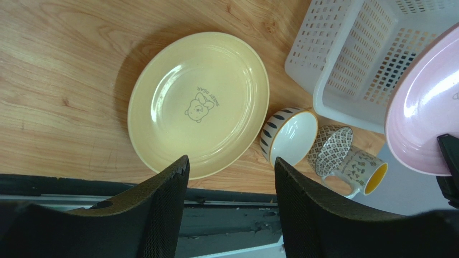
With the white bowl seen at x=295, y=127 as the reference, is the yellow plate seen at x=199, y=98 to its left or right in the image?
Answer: left
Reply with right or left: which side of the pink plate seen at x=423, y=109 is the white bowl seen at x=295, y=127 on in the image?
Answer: left
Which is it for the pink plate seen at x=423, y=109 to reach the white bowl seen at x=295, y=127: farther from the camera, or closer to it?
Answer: farther
